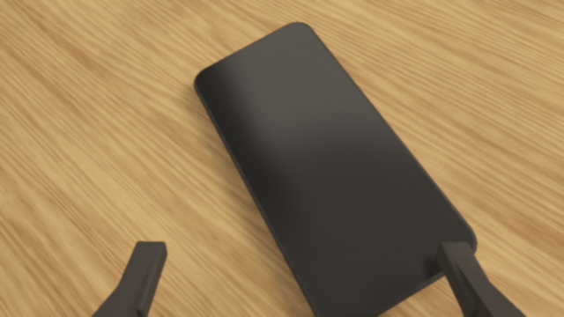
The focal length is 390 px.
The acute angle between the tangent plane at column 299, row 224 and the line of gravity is 90 degrees.
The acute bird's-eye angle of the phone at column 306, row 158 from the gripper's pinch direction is 62 degrees.
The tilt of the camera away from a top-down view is 26 degrees.
